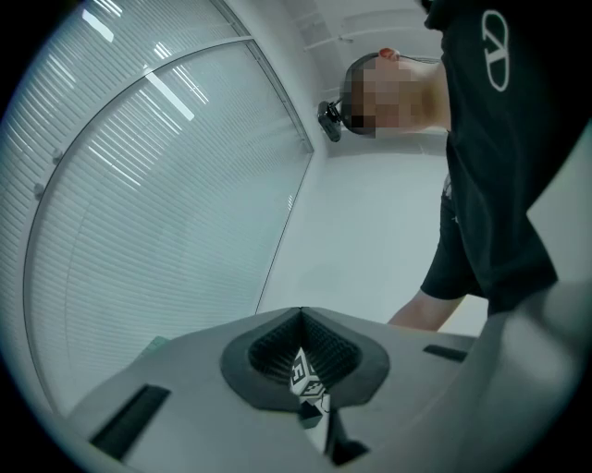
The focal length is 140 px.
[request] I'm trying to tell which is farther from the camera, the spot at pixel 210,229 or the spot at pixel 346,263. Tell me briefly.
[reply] Farther: the spot at pixel 346,263
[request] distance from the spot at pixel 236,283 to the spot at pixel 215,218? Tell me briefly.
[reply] Roughly 34.9 cm in a straight line.
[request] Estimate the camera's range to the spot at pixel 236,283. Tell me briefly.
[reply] Close to 68.1 cm.
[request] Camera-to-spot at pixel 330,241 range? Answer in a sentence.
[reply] It's roughly 107.7 cm from the lens.
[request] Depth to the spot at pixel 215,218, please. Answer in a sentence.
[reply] It's about 56.0 cm away.
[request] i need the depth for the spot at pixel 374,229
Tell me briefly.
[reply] Estimated at 96.7 cm.
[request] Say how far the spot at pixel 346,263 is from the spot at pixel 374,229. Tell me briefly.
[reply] Just about 33.6 cm.
